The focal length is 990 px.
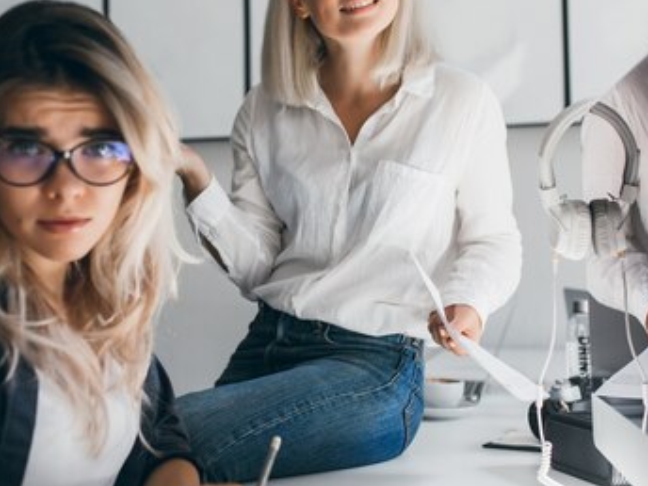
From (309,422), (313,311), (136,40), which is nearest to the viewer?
(309,422)

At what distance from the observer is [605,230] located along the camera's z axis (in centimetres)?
101

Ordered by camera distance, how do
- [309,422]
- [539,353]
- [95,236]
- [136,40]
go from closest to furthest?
[95,236] → [309,422] → [539,353] → [136,40]

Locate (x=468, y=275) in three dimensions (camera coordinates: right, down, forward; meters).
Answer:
(0.22, 0.05, 1.56)

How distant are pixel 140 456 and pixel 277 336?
0.56 meters

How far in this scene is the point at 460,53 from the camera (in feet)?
9.67

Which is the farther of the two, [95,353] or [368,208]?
[368,208]

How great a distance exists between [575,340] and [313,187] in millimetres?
489

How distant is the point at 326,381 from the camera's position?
1353 mm

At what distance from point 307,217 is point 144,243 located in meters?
0.64

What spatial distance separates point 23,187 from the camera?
903mm

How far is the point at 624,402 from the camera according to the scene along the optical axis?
0.96m

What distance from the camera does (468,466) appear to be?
4.02 feet

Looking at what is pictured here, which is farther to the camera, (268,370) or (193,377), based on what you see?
(193,377)

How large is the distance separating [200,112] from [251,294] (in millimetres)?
1516

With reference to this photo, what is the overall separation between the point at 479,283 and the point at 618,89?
641mm

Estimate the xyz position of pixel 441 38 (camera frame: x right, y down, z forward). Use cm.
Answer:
(35, -60, 296)

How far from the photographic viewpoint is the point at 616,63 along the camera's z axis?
2854 millimetres

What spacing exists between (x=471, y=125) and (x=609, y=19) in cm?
138

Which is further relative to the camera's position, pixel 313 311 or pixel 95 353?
pixel 313 311

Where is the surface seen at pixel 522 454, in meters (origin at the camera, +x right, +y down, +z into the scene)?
(0.25, 0.27, 1.29)

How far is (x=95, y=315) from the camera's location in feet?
3.40

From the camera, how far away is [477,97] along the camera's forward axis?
169 cm
